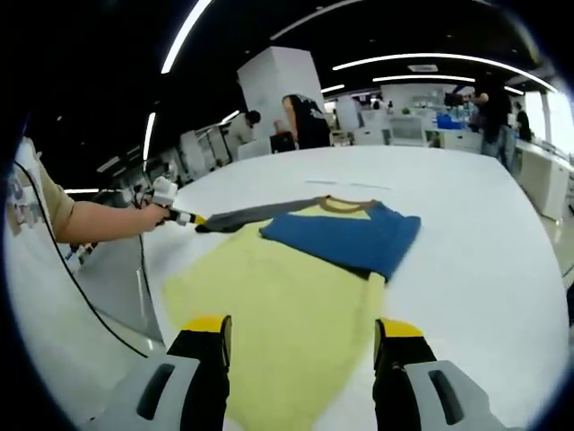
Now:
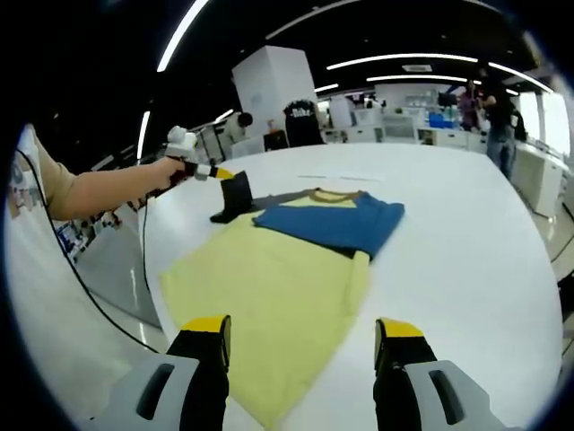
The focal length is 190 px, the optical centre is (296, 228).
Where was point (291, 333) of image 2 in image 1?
[300, 361]
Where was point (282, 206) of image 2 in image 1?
[291, 216]
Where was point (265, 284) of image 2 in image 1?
[272, 305]
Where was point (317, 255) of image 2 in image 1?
[329, 274]
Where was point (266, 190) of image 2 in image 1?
[273, 197]
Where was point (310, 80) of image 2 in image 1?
[316, 80]
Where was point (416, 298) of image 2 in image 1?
[432, 324]
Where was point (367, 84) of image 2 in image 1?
[373, 85]
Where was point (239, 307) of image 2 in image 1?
[245, 330]
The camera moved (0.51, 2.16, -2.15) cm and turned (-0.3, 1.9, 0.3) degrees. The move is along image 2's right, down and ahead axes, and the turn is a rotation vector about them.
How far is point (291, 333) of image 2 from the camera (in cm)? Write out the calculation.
Same point in image 1: (300, 361)
Lens distortion: too large to triangulate
Depth by eye ≈ 17.7 cm
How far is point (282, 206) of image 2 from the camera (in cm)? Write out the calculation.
Same point in image 1: (291, 216)
Lens distortion: small
With the camera's turn undone = (291, 216) rotated by (0.3, -1.9, -0.3) degrees = (285, 215)
Shift in y = 215 - 206 = 9 px, too small to triangulate
Depth by eye ≈ 43.9 cm
